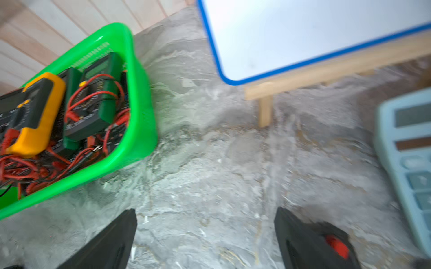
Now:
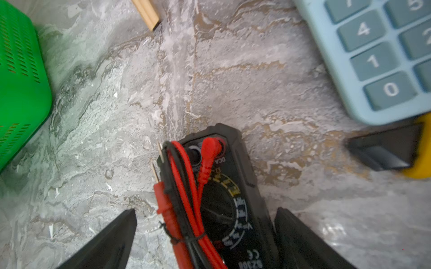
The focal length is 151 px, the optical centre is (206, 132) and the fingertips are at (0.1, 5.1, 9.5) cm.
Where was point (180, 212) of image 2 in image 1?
out of view
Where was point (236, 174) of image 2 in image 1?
out of view
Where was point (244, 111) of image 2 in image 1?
[333, 213]
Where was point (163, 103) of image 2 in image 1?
[263, 182]
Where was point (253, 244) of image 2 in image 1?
out of view
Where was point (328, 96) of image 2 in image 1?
[401, 227]
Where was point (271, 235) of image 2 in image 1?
out of view
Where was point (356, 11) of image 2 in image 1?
[427, 187]
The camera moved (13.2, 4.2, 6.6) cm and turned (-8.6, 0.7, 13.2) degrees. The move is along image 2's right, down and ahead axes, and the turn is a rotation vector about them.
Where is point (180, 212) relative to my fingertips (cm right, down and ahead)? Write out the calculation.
Same point in image 1: out of view, so can't triangulate
Depth ≈ 8.6 cm
Right of the camera ≈ -1.5 cm
Down from the camera ≈ 4.2 cm
Offset = (right, down, depth) - fingertips = (-1.5, 4.2, 8.6) - (0.1, 5.1, 9.5) = (-1.6, -0.9, -0.9) cm
Between the fingers? maybe
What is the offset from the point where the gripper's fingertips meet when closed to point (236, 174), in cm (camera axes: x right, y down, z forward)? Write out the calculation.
Same point in image 1: out of view, so can't triangulate
Depth ≈ 9.0 cm
Right of the camera ≈ 1.8 cm
Down from the camera ≈ 2.3 cm
Offset = (right, down, depth) - fingertips = (1.8, 2.3, 9.0) - (0.1, 5.1, 9.5) = (1.7, -2.8, -0.5) cm
Between the fingers? no
